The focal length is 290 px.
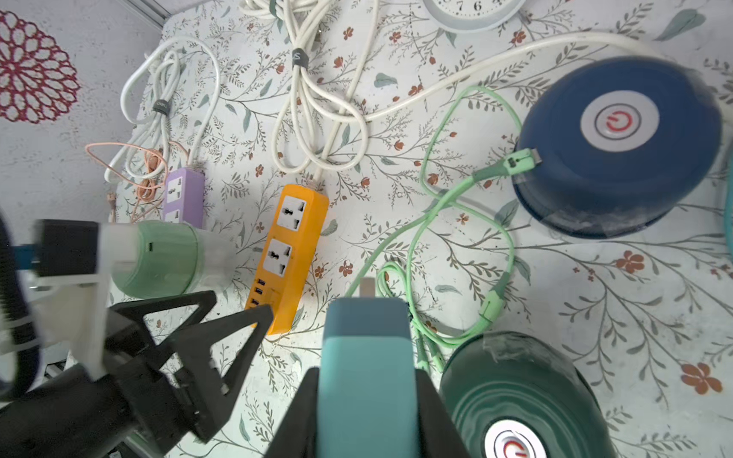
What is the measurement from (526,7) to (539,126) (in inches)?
8.16

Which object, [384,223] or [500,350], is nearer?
[500,350]

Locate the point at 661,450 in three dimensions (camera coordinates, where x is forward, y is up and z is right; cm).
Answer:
(19.3, -13.8, 19.7)

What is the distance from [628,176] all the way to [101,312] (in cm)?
30.5

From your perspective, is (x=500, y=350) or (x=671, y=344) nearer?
(x=500, y=350)

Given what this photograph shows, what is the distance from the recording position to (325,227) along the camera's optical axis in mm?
344

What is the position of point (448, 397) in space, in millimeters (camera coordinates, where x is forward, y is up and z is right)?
(163, -89, 46)

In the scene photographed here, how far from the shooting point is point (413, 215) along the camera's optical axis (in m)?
0.297

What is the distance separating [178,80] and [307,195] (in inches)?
17.58

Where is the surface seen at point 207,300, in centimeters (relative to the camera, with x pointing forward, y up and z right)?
(28.8, -6.7, -16.0)

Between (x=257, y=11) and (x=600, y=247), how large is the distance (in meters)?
0.535

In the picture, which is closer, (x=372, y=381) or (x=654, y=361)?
(x=372, y=381)

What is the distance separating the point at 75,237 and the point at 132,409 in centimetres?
10.5

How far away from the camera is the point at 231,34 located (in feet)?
1.654

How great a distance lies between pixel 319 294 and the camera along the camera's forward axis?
0.331 meters

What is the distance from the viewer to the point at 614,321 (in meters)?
0.214

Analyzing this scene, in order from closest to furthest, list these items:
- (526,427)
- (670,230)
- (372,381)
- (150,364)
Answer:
1. (372,381)
2. (526,427)
3. (150,364)
4. (670,230)

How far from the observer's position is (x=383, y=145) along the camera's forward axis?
0.328 meters

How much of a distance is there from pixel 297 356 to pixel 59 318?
20.6 centimetres

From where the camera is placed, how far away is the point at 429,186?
29.5cm

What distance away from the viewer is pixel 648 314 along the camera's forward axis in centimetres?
20.7

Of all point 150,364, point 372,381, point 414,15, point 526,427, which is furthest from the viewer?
point 414,15

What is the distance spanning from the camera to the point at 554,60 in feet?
0.867
